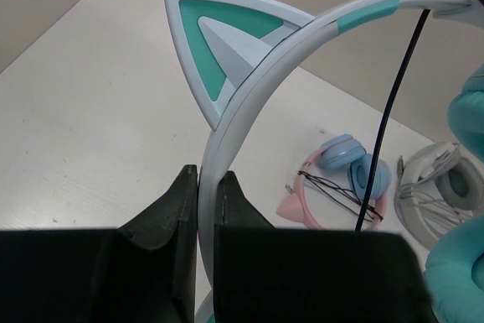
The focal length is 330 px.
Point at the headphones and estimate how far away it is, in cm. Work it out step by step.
Position in the image: (427, 216)
Edge pixels: (397, 215), (475, 167)
Apparent span = √((475 − 397)² + (215 − 167)²) = 92 px
Real span ≈ 19.0 cm
Depth = focal length × real span ÷ apparent span = 330 × 19.0 ÷ 92 = 68.2 cm
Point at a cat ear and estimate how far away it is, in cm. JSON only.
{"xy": [226, 30], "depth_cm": 11.8}
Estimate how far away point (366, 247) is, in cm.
3.3
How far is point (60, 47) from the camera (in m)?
0.60
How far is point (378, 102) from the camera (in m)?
0.78
